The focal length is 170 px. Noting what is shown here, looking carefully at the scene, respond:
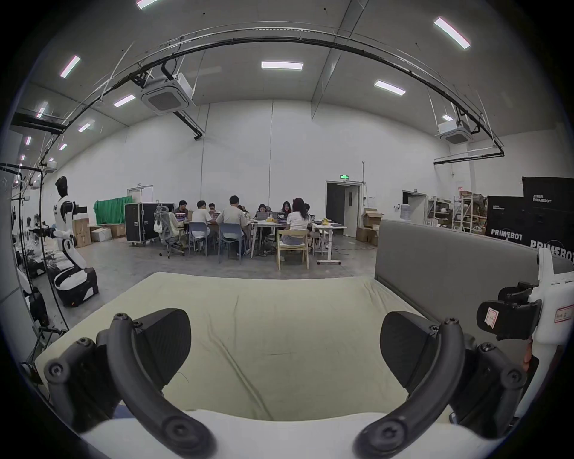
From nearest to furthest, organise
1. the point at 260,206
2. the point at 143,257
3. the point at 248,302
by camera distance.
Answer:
the point at 248,302 → the point at 143,257 → the point at 260,206

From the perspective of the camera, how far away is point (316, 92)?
480.7 cm

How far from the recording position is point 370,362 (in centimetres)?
48.2

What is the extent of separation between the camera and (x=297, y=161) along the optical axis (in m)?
5.909

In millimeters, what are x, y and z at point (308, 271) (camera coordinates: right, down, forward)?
(377, 731, 2964)

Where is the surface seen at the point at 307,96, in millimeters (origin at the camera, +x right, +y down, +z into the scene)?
(782, -5201, 5213)

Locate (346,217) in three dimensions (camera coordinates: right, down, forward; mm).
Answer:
(2579, -556, 7160)

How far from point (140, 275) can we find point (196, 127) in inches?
209.82

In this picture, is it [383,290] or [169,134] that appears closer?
[383,290]

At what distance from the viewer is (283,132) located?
5.717 meters

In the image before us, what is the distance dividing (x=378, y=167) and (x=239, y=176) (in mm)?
5656

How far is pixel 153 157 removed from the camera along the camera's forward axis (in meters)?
5.365

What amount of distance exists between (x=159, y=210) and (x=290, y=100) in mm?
6110

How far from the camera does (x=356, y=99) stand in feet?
16.197

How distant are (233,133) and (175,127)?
2.749 meters

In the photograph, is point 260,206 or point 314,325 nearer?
point 314,325

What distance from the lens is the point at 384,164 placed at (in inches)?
243.07

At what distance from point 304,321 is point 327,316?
0.134 m

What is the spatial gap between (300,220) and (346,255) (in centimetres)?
186.5

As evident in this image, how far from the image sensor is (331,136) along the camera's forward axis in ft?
19.226

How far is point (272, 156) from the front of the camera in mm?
5818

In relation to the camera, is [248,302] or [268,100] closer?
[248,302]

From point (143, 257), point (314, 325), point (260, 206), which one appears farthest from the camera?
point (260, 206)
